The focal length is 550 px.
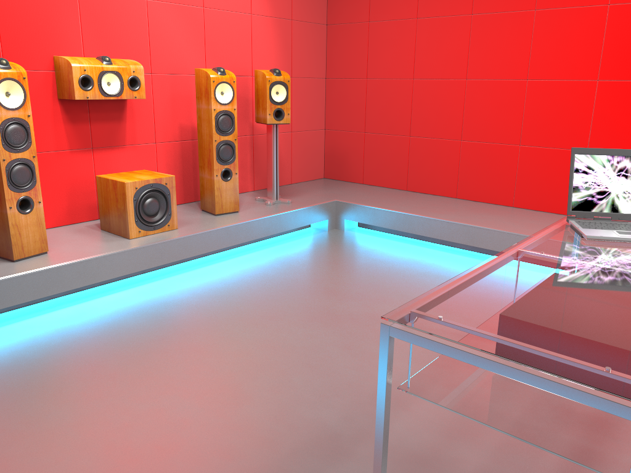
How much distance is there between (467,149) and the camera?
4620 millimetres

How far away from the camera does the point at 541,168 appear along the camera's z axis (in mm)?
4252

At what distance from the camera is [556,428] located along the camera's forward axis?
1189mm

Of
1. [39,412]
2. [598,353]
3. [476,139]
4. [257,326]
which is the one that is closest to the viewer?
[598,353]

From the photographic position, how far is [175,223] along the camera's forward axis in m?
3.63

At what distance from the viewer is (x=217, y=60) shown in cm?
440

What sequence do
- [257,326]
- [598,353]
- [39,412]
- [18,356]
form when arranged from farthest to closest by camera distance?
[257,326]
[18,356]
[39,412]
[598,353]

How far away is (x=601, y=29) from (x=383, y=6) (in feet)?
6.07

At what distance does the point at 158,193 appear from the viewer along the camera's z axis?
348 cm

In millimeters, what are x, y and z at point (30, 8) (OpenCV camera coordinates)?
(-1709, -1365, 3276)

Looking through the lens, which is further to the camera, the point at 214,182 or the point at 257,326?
the point at 214,182

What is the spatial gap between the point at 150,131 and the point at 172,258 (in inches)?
45.2

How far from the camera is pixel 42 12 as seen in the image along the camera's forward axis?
131 inches

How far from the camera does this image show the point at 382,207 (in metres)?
4.39

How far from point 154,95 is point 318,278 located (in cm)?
186

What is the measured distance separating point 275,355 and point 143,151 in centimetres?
221

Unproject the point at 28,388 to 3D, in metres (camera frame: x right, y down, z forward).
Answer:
(-1.15, 0.61, 2.19)

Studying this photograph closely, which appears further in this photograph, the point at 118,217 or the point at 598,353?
the point at 118,217

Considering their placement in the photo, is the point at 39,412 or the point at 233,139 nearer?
the point at 39,412

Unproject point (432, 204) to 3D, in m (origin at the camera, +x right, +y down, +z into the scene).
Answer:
(0.97, -0.27, 4.53)

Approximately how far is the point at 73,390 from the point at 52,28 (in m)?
2.35

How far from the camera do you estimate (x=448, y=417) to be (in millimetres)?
2045

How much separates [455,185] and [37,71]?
329cm
